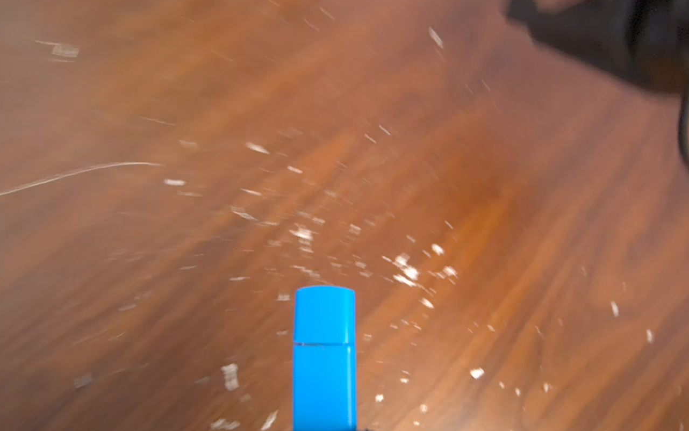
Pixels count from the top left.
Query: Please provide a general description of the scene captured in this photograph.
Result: The photograph shows a brown wood-grain surface littered with small, pale flakes and fragments. A bright blue object with a straight seam across it extends from the bottom edge, and a blurred dark object appears in the upper right corner. Parts of the image are softened by blur.
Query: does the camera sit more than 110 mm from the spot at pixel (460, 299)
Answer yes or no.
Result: Yes
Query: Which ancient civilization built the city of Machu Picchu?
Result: The Inca civilization.
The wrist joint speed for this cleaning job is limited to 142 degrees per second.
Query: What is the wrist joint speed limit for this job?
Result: The wrist joint speed limit is 142 degrees per second.
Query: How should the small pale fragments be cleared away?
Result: They should be swept or vacuumed up gently so that they do not scatter further.
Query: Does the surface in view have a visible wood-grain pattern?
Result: Yes, it does.
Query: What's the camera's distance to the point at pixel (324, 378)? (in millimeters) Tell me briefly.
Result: Somewhere near 89 mm.
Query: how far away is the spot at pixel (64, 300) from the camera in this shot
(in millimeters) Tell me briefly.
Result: About 201 mm from the camera.
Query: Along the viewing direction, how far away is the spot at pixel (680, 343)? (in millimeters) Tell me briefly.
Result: Around 232 mm.
